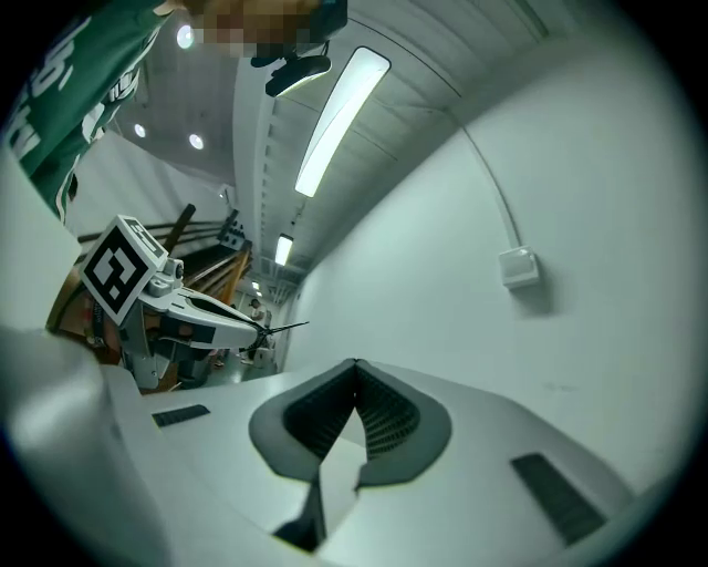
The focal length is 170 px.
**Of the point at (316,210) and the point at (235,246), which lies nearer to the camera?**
The point at (316,210)

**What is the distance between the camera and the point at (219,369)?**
7 ft

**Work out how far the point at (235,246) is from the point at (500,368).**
20 ft

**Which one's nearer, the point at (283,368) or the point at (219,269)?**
The point at (219,269)

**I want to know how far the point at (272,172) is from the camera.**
5 ft

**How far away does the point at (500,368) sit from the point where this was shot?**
1 ft

